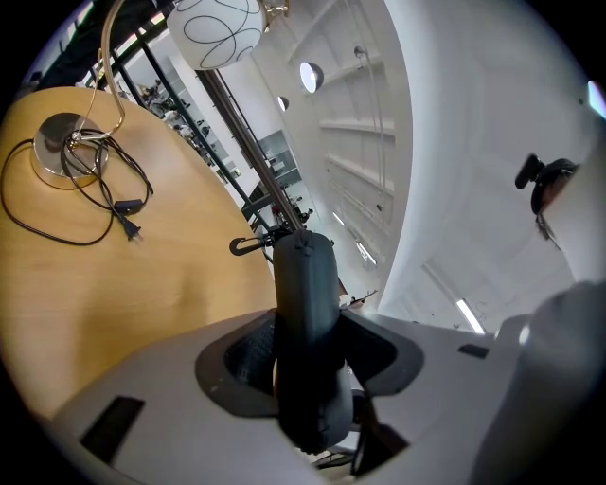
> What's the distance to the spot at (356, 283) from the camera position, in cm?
The distance between the lens and the spot at (356, 283) is 584.2cm.
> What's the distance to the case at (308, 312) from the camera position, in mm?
The distance between the lens and the case at (308, 312) is 82mm.
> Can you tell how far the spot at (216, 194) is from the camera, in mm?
The z-distance from the camera to the spot at (216, 194) is 555mm.
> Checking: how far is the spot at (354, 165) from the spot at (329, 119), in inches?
The distance separating the spot at (354, 165) and the spot at (329, 119) is roughly 74.8in.
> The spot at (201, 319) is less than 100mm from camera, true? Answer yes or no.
no
